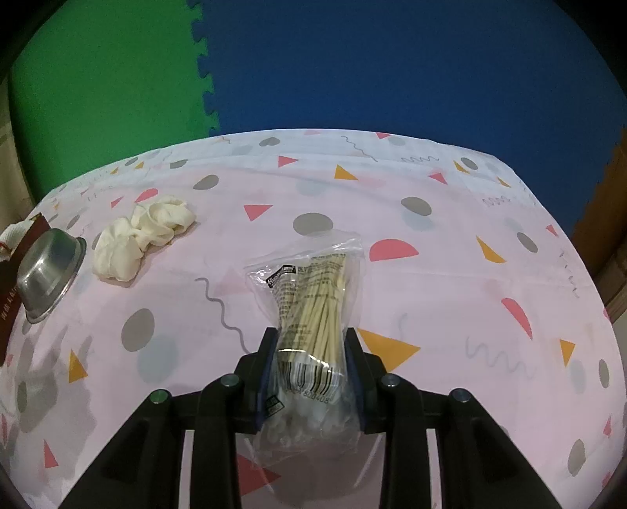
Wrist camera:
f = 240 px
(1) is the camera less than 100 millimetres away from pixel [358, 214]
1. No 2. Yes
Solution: 1. No
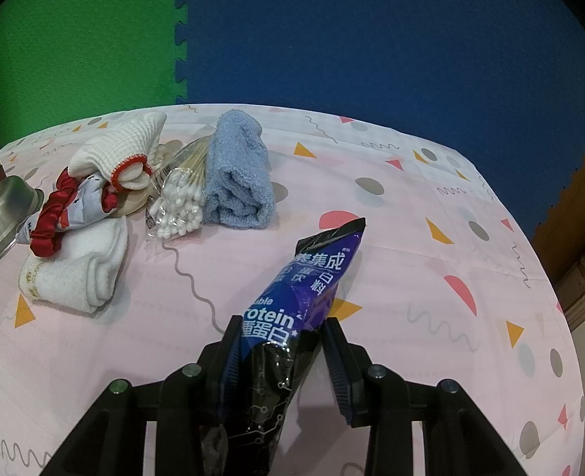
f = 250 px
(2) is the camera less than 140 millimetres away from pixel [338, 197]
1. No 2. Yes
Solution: 1. No
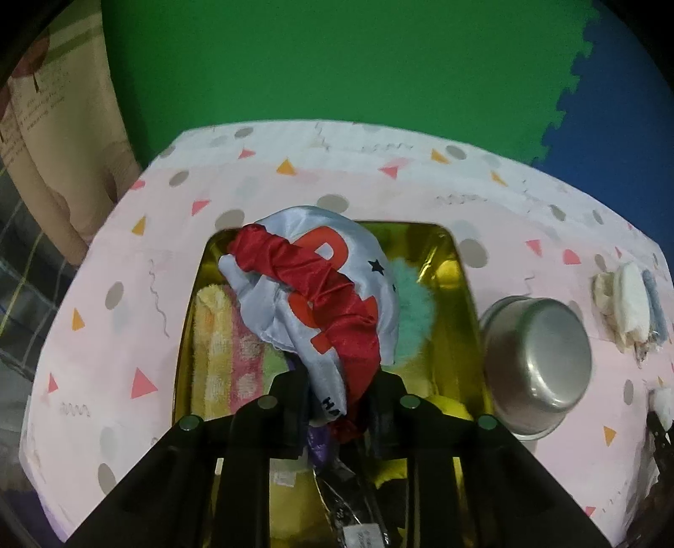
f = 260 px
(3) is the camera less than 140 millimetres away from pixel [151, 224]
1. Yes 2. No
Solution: 2. No
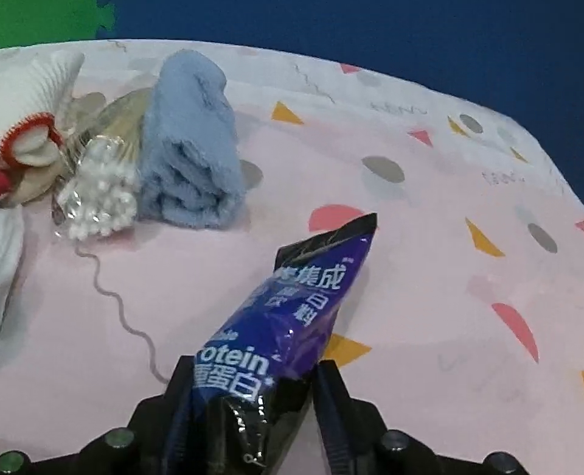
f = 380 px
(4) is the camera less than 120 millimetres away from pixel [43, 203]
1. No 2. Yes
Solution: 1. No
